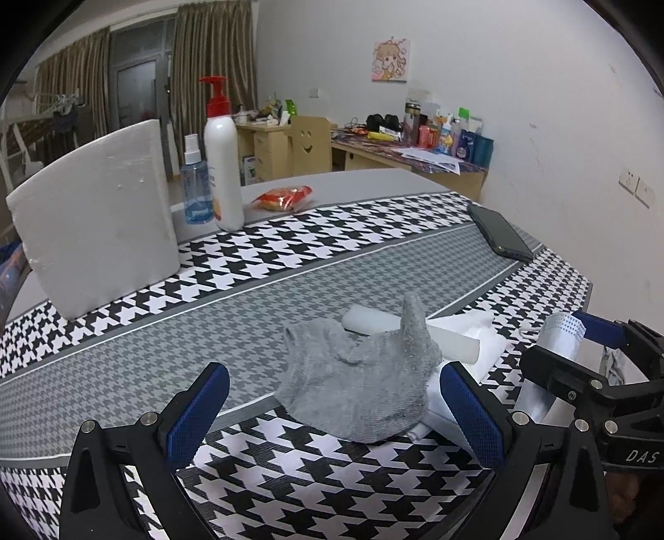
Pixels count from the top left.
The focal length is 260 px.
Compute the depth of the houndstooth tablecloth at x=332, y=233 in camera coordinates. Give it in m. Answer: 0.306 m
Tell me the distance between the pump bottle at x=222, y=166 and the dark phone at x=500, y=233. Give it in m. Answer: 0.394 m
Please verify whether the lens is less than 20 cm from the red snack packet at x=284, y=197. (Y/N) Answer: N
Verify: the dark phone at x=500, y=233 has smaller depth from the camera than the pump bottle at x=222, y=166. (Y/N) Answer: N
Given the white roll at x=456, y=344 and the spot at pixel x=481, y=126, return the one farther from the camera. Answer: the spot at pixel x=481, y=126
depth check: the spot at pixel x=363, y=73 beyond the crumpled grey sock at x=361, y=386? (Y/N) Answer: Y
